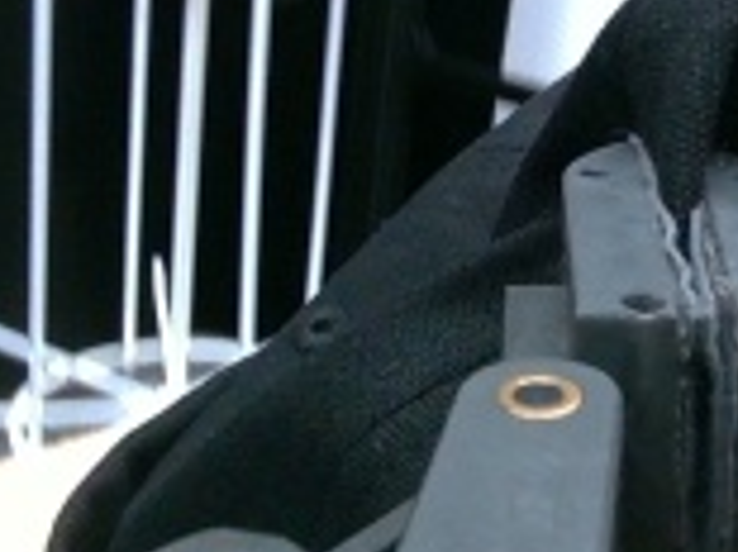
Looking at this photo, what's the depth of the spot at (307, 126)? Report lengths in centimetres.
171.1 cm or so.
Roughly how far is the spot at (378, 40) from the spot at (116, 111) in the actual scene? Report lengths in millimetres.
Roughly 447 mm.
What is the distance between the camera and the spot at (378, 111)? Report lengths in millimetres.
The depth is 1774 mm.
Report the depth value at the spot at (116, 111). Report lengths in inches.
Roughly 59.9 in.
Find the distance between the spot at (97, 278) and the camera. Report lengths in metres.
The camera is 1.603 m from the spot at (97, 278).
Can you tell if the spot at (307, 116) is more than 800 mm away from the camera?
yes
